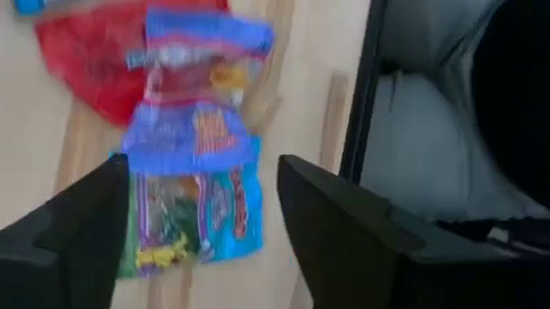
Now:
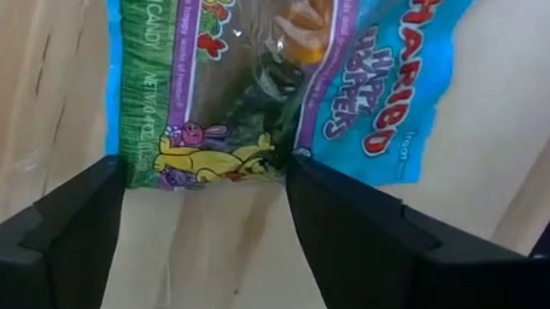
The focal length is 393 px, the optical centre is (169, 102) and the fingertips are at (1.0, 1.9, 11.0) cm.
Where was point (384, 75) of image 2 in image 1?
[228, 202]
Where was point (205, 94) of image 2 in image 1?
[153, 226]
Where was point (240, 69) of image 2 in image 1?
[167, 206]
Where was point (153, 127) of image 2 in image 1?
[131, 244]
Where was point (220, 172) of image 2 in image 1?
[167, 260]
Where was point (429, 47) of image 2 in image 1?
[245, 187]
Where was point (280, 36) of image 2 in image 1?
[180, 194]
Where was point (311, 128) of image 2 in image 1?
[202, 230]
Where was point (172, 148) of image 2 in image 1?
[142, 252]
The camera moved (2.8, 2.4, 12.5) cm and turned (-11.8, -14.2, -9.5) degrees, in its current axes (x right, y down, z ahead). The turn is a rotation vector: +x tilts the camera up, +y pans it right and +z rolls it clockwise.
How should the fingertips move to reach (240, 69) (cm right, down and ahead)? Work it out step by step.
Same point in image 1: (167, 206)
Lens distortion: small
Without the rotation = (167, 206) rotated by (11.8, 14.2, 9.5) degrees = (254, 131)
Parallax in y = 131 - 69 = 62 px
Pixels from centre = 131 - 102 = 29 px
Depth = (focal length * move down - pixels from centre * move ahead) / parallax = (393 * 2.4 - 29 * 12.5) / 62 = (943.2 - 362.5) / 62 = 580.7 / 62 = 9.4 cm
Right of the camera = (x - centre x) * depth / focal length = (240 - 169) * 9.4 / 393 = 1.7 cm
Down from the camera = (y - centre y) * depth / focal length = (69 - 102) * 9.4 / 393 = -0.8 cm
From the fingertips = (right, down, depth) - fingertips = (1.7, -0.8, 9.4) - (1.0, 1.9, 11.0) = (0.7, -2.7, -1.6) cm
Between the fingers? no
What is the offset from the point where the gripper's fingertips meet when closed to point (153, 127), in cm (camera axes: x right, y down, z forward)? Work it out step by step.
Same point in image 1: (131, 244)
Lens distortion: small
Without the rotation = (131, 244) rotated by (11.8, 14.2, 9.5) degrees = (213, 158)
Parallax in x = 213 - 153 = 60 px
Pixels from centre = 213 - 169 = 44 px
Depth = (focal length * move right - pixels from centre * move ahead) / parallax = (393 * 2.8 - 44 * 12.5) / 60 = (1100.4 - 550) / 60 = 550.4 / 60 = 9.2 cm
Right of the camera = (x - centre x) * depth / focal length = (153 - 169) * 9.2 / 393 = -0.4 cm
Down from the camera = (y - centre y) * depth / focal length = (127 - 102) * 9.2 / 393 = 0.6 cm
From the fingertips = (right, down, depth) - fingertips = (-0.4, 0.6, 9.2) - (1.0, 1.9, 11.0) = (-1.4, -1.3, -1.8) cm
Between the fingers? no
